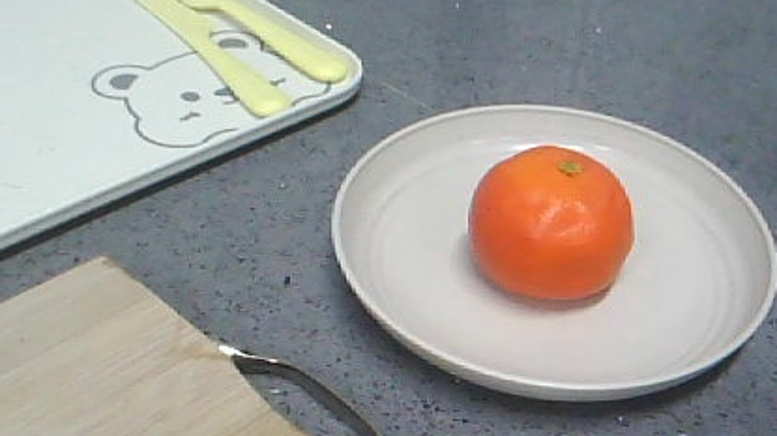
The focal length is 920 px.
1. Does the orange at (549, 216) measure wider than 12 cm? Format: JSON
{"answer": false}
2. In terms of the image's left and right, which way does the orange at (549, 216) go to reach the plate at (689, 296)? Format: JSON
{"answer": "right"}
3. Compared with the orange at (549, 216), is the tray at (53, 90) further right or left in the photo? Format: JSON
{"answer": "left"}
